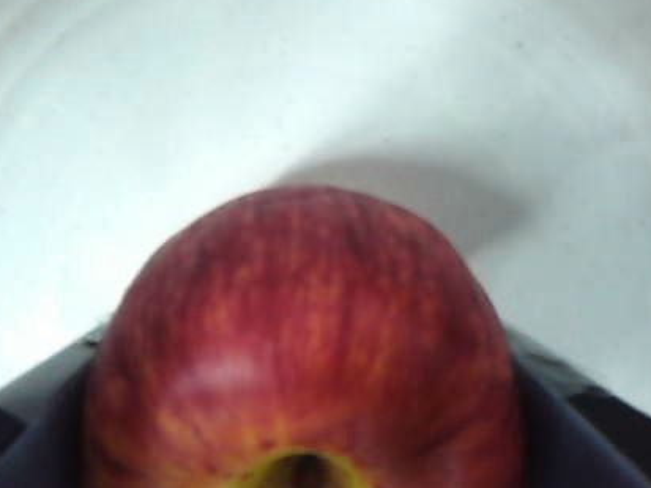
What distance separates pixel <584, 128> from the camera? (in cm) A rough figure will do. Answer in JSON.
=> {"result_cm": 13}
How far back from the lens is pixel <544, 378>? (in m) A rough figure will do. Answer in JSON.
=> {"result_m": 0.11}
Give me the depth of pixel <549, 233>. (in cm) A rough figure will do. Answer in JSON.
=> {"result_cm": 15}
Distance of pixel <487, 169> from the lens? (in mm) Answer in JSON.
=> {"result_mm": 145}
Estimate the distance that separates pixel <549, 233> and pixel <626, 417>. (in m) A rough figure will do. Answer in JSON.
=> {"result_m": 0.05}
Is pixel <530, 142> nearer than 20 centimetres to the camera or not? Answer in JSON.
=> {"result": true}
